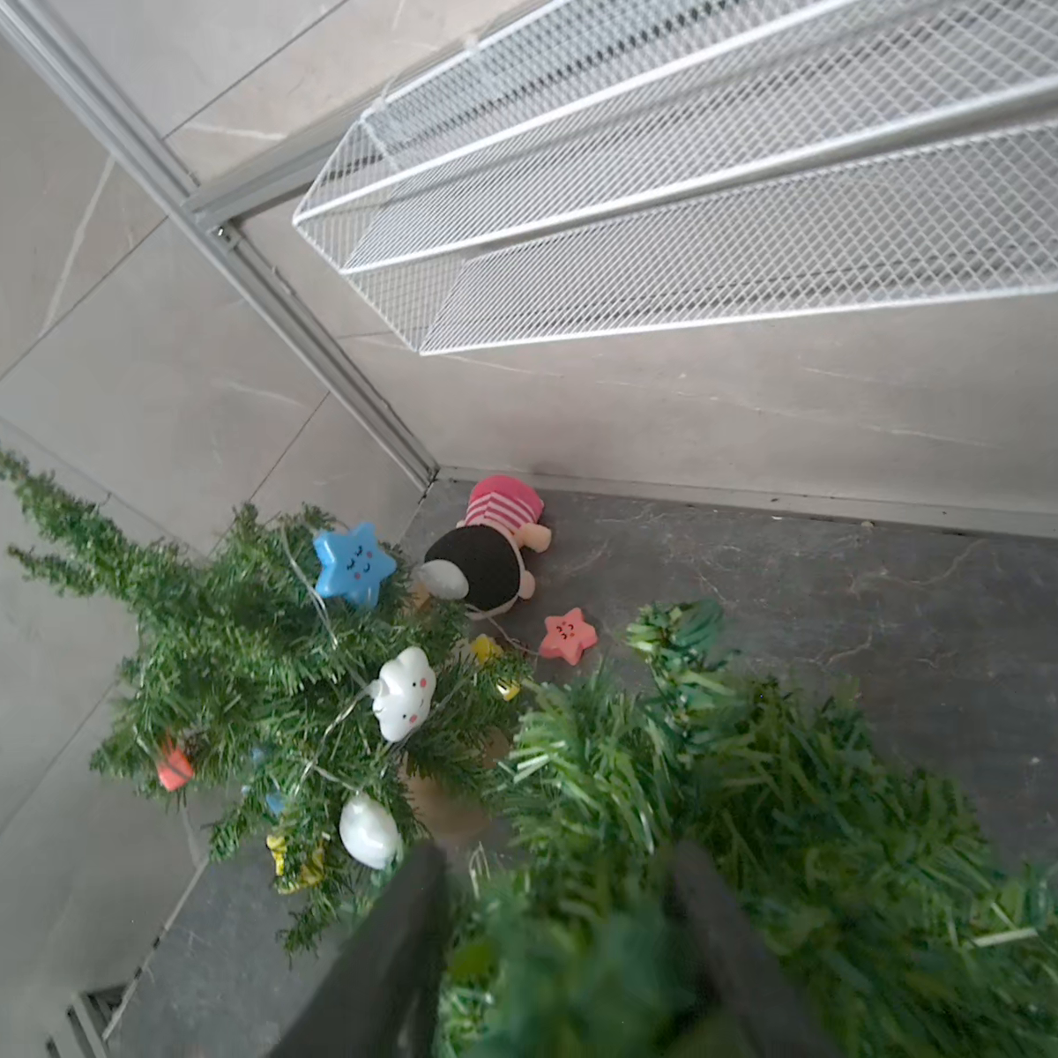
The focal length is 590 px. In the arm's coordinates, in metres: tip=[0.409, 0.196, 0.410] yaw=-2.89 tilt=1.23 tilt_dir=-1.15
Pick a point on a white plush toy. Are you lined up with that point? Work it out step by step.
White plush toy: at (404, 685)
Spot straight below the gripper: (841, 1042)
Offset right in the picture ≈ -0.193 m
Offset up in the picture ≈ 0.153 m
Picture right, in the arm's axes = (cos(yaw), sin(yaw)) = (cos(-2.89), sin(-2.89)) = (-0.969, -0.249)
Picture up, in the arm's axes = (-sin(yaw), cos(yaw)) = (0.249, -0.969)
Move = offset right * picture right + offset up * picture up = -0.193 * (-0.969, -0.249) + 0.153 * (0.249, -0.969) = (0.225, -0.100) m
Target = tip + move = (0.409, 0.196) + (0.225, -0.100) = (0.634, 0.096) m
Length of the move = sqrt(0.225^2 + (-0.100)^2) = 0.246 m
Lined up (within 0.02 m)? 0.246 >= 0.02, so no
